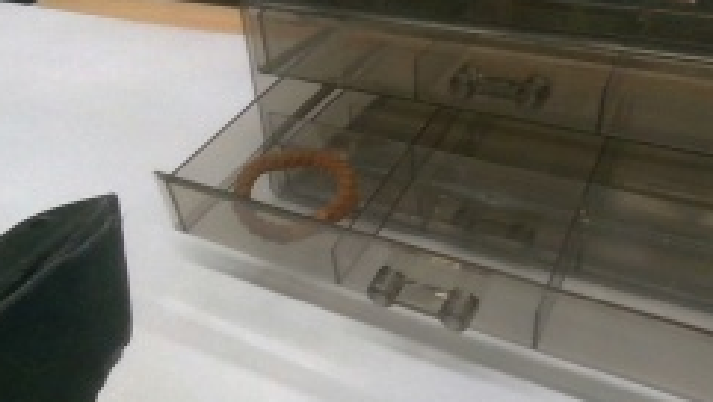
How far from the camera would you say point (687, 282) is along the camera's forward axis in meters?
0.241

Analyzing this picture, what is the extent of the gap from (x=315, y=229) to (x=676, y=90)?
0.128 metres

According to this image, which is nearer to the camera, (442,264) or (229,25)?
(442,264)

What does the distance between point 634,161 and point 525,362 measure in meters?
0.084

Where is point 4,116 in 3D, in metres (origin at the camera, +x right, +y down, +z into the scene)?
(-0.234, -0.056, 0.432)

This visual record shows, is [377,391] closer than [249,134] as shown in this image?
Yes

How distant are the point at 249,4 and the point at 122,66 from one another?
0.816 ft

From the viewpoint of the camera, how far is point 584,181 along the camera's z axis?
9.45 inches

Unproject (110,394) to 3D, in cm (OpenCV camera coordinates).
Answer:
(-9.1, 7.2, 24.2)

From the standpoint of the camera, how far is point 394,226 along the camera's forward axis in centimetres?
29.5

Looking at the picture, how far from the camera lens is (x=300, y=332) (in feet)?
0.849

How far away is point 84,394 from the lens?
0.258 feet

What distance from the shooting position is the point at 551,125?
0.234 m

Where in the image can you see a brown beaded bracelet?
(294, 187)

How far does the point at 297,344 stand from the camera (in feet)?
0.834

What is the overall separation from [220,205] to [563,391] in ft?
0.459

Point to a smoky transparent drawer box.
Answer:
[578, 25]

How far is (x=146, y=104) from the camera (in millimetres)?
429

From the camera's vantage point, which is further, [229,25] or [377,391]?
[229,25]

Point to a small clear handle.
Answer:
(421, 294)
